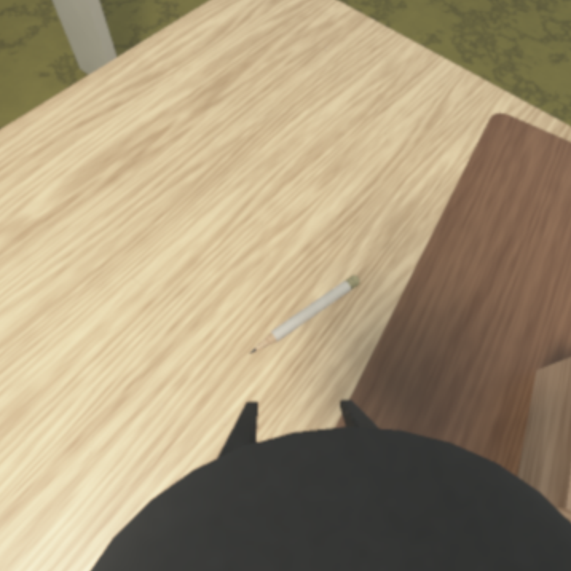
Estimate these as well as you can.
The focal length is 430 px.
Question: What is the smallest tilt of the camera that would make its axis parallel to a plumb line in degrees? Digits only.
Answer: 24

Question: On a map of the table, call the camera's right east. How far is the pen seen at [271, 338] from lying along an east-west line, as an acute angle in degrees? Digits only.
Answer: 37

